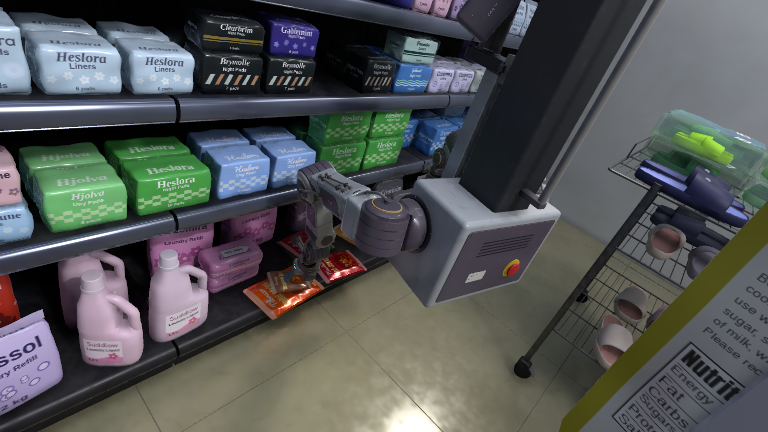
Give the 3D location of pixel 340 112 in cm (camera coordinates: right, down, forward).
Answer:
(-11.2, -26.8, 102.0)

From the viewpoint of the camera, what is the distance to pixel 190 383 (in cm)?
108.0

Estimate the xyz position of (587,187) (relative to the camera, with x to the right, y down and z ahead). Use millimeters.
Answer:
(1325, -186, 2570)

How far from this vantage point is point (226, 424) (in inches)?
40.17

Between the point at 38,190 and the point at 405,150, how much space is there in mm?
1113

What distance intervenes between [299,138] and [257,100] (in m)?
0.32

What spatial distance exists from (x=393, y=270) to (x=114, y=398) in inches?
41.66

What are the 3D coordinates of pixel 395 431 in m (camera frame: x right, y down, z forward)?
(0.033, 0.620, 1.135)

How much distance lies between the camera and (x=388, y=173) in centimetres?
134.8

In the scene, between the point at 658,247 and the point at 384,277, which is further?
the point at 384,277

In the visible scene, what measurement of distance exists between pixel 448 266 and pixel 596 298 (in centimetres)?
166.3

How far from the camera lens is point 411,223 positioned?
72.4 cm

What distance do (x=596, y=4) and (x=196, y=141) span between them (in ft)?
2.77

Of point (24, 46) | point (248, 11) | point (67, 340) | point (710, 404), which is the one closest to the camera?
point (710, 404)

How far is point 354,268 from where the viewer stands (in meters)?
1.50

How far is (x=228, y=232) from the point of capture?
4.329 feet

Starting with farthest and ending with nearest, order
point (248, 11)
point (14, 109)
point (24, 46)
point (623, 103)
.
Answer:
point (623, 103) > point (248, 11) > point (24, 46) > point (14, 109)

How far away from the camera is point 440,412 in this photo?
122.7 centimetres

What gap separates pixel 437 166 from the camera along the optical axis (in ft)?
3.95

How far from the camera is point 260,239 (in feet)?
4.73

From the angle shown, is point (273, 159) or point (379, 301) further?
point (379, 301)

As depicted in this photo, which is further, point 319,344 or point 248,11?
point 319,344

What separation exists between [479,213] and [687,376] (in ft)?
2.06
